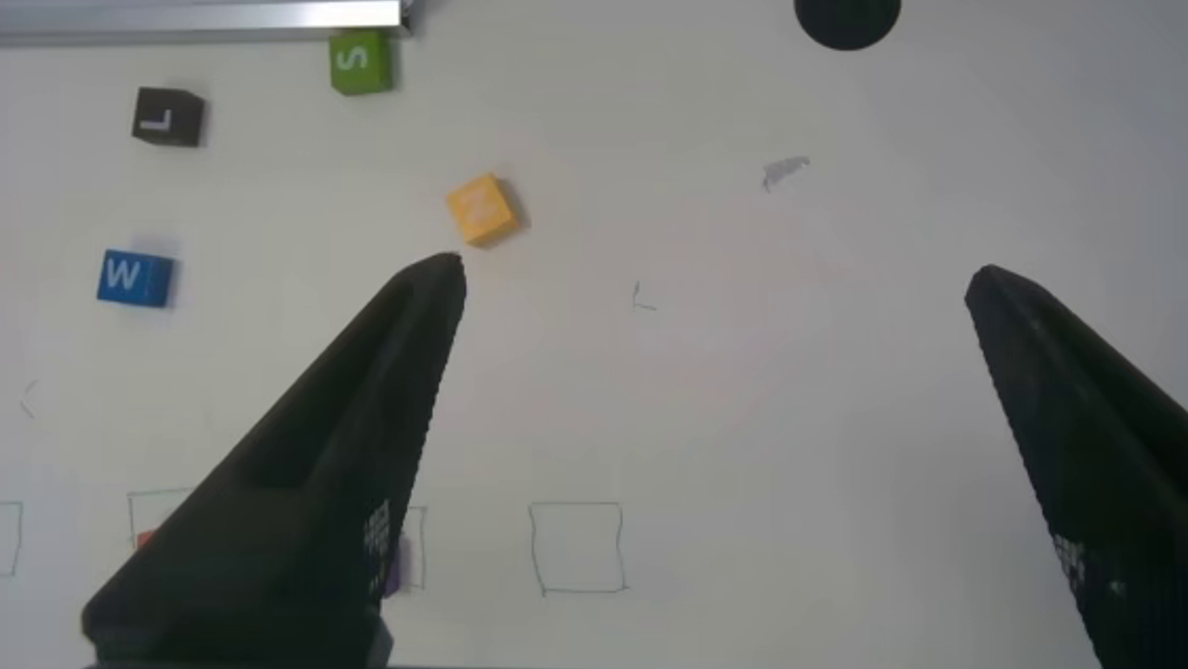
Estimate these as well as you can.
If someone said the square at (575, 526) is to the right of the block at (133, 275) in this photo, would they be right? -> yes
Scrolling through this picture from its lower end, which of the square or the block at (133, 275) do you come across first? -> the square
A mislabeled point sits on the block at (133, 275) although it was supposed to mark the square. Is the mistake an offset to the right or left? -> left
